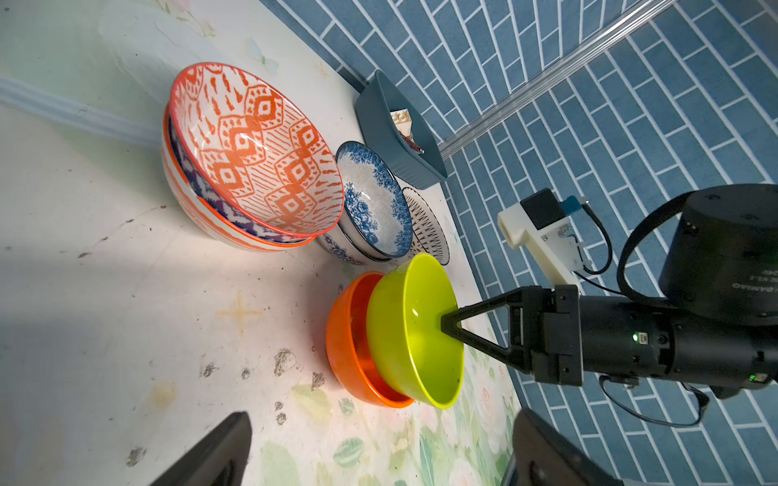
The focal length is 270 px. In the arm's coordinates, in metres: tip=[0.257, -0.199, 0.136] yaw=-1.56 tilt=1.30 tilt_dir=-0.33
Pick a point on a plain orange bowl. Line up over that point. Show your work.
Plain orange bowl: pixel (349, 358)
Spot straight below the gripper: (210, 444)
Gap right in the image ≈ 0.058 m
Gap up in the image ≈ 0.050 m
Image right, in the arm's axes = (cos(yaw), sin(yaw)) = (cos(-1.56), sin(-1.56)) = (0.011, -1.000)
Image up, in the arm's axes = (-sin(yaw), cos(yaw)) = (1.000, 0.011)
Move = gap right × image right + gap up × image up = 0.058 × (0.011, -1.000) + 0.050 × (1.000, 0.011) = (0.051, -0.057) m
Target = tip + move = (0.257, -0.199) + (0.051, -0.057) = (0.308, -0.256) m
Distance to move = √(0.051² + (-0.057)²) = 0.076 m
Lined up before moving (within 0.02 m)? 0.076 ≥ 0.02, so no
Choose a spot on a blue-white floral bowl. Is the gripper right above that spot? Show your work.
Blue-white floral bowl: pixel (377, 225)
Spot straight below the gripper: (210, 444)
Gap right in the image ≈ 0.084 m
Gap up in the image ≈ 0.199 m
Image right, in the arm's axes = (cos(yaw), sin(yaw)) = (cos(-1.56), sin(-1.56)) = (0.011, -1.000)
Image up, in the arm's axes = (-sin(yaw), cos(yaw)) = (1.000, 0.011)
Move = gap right × image right + gap up × image up = 0.084 × (0.011, -1.000) + 0.199 × (1.000, 0.011) = (0.200, -0.082) m
Target = tip + move = (0.257, -0.199) + (0.200, -0.082) = (0.457, -0.281) m
Distance to move = √(0.200² + (-0.082)²) = 0.216 m
Lined up (within 0.02 m)? 0.216 ≥ 0.02, so no
